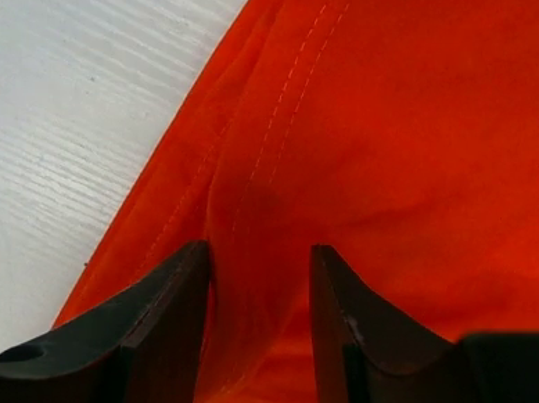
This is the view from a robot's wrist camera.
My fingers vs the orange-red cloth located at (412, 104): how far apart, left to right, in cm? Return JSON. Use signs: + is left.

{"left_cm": -4.8}

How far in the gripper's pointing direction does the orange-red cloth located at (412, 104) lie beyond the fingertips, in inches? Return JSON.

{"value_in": 1.8}

